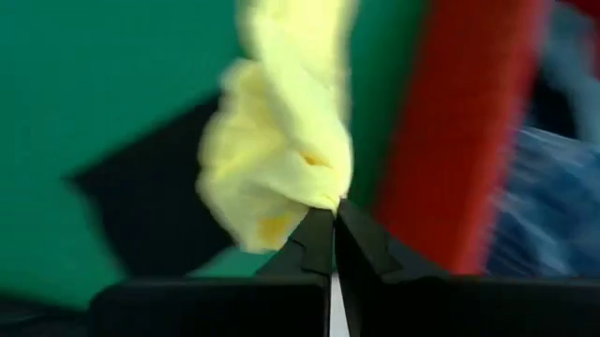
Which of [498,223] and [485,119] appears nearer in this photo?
[485,119]

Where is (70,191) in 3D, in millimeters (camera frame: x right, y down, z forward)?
(-255, 28, 336)

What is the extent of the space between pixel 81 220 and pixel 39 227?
0.039 metres

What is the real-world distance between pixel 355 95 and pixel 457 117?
15.9 cm

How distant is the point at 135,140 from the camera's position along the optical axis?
35.6cm

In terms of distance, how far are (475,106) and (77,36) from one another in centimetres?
44.2

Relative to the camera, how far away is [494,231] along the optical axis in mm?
420

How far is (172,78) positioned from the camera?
372 mm

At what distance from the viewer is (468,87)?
13.35 inches

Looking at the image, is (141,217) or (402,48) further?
(402,48)

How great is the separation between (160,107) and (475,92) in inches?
14.19

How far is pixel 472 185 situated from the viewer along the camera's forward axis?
29.0 cm

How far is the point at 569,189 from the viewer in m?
0.393

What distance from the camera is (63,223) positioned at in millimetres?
335

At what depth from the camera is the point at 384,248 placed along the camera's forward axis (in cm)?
6.9

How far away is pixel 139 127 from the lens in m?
0.359

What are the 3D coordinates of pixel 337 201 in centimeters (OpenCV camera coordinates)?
(1.2, 1.1, 10.0)

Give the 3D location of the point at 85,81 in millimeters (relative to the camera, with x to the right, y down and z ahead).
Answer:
(-241, -96, 340)

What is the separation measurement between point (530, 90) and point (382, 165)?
0.266 m

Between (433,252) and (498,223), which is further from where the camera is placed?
(498,223)

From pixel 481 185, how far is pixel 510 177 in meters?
0.185
